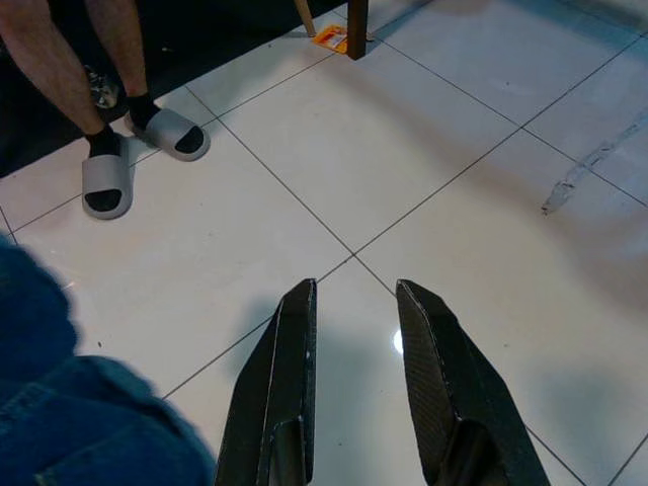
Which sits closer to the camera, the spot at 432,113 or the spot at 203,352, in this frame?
The spot at 203,352
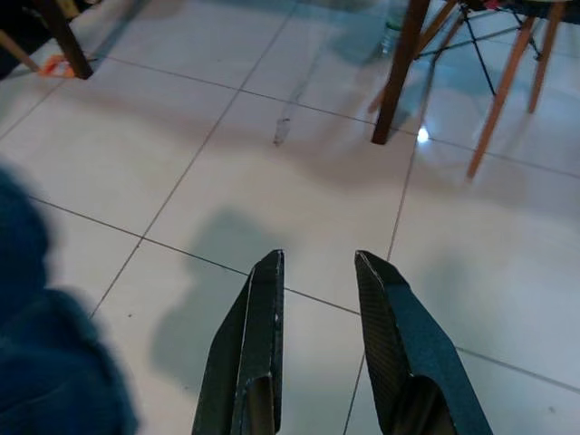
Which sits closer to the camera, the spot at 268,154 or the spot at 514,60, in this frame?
The spot at 514,60
